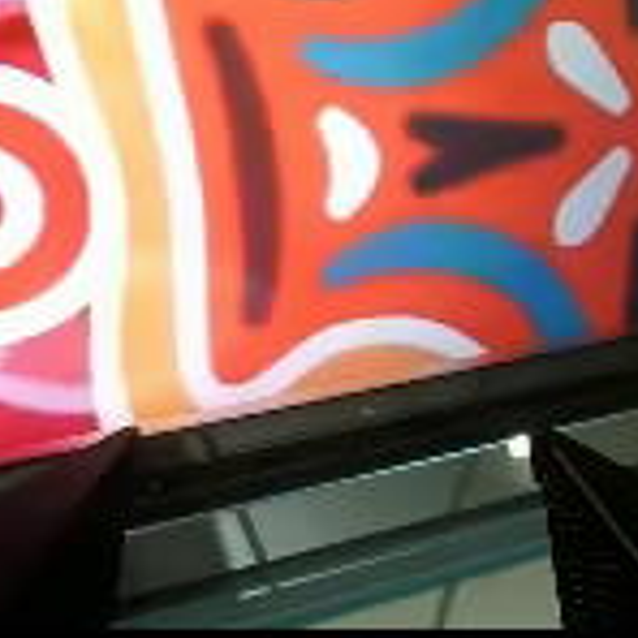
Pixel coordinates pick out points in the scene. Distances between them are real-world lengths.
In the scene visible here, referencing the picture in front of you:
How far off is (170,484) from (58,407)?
0.050m

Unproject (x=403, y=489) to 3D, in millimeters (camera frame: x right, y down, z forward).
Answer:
(32, 64, 395)

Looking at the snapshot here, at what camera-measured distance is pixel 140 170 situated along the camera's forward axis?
0.332 meters

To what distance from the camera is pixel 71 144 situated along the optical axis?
0.323 meters

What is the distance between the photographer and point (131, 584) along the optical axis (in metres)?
0.366

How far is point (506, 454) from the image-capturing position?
0.406 meters

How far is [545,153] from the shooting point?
379mm

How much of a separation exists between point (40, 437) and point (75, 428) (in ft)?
0.038

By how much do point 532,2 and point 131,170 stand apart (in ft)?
0.501

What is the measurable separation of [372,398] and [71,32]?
0.166 meters

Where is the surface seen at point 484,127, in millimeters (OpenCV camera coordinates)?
(59, -69, 368)

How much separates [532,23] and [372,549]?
20.3 cm

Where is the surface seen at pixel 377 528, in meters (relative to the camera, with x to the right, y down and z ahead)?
(0.022, 0.079, 0.396)

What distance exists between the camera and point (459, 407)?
0.396 metres

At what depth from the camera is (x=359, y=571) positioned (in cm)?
39.7

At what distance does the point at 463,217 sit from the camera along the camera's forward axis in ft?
1.229

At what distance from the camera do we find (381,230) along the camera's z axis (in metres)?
0.365

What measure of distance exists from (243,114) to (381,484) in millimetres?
148
